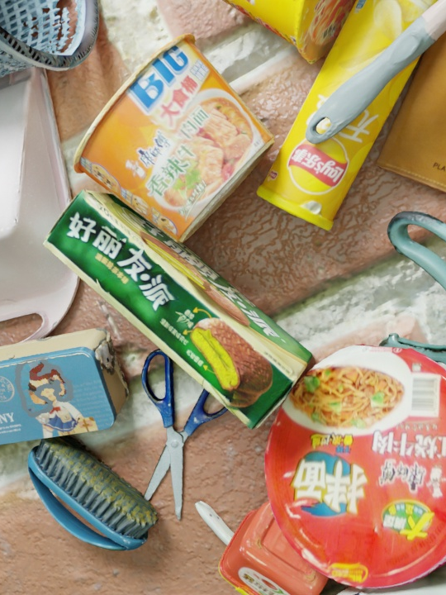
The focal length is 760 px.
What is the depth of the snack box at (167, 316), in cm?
66.4
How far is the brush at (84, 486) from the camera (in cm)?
74.3
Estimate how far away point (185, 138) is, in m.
0.58
